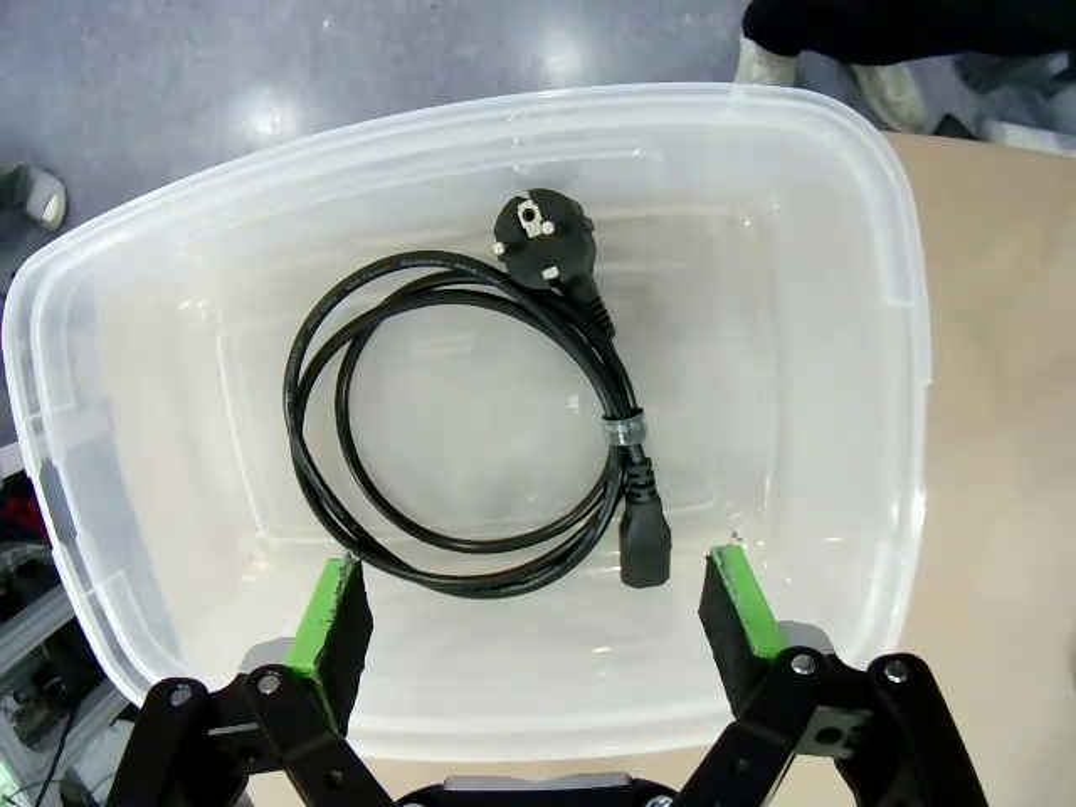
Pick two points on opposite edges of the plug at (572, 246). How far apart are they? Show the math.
Real size ≈ 3.1 cm
Opposite edges: (547, 290), (588, 219)
Size in the image = √((588 − 547)² + (290 − 219)²) = 82 px
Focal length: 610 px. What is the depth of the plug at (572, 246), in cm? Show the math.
Depth = focal length × real size / size in the image = 610 × 3.1 / 82 = 23.1 cm
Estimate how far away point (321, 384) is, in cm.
28.0
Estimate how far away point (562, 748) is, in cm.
19.8
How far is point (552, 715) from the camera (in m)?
0.213
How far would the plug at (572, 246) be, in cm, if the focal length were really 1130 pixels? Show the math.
Depth = focal length × real size / size in the image = 1130 × 3.1 / 82 = 42.7 cm
